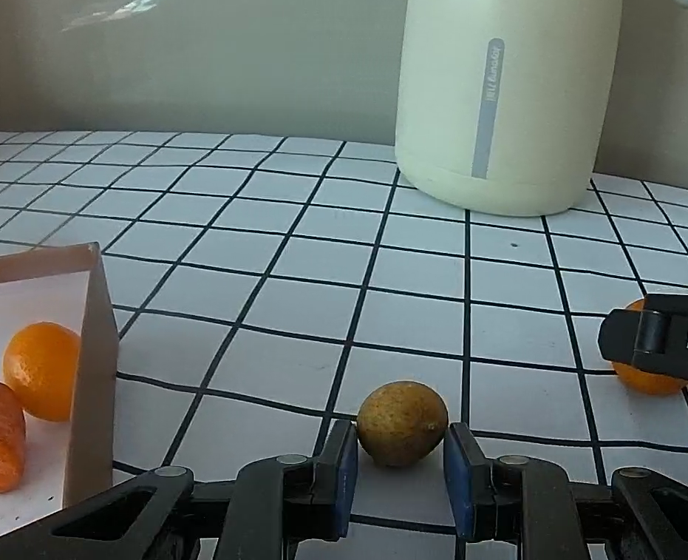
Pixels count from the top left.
Query: Camera-to-brownish-green fruit located at [403, 423] range, in inches?
Result: about 5.6 inches
Query: Say how far the brownish-green fruit located at [403, 423] is from the checked table located at [270, 266]. (Unit: inches)
Result: about 5.5 inches
Query: Distance from camera to the box located at [96, 355]: does it exceed 9.4 inches? (yes/no)
Result: no
Query: What depth does the camera see the jug located at [513, 15] at, in inches?
Result: about 10.0 inches
Query: Give the 3D distance separating the box located at [96, 355] and the jug located at [513, 15]. (Unit: inches)
Result: about 9.8 inches
Query: From the camera, how far is the checked table located at [270, 266], in inches?
Result: about 10.4 inches
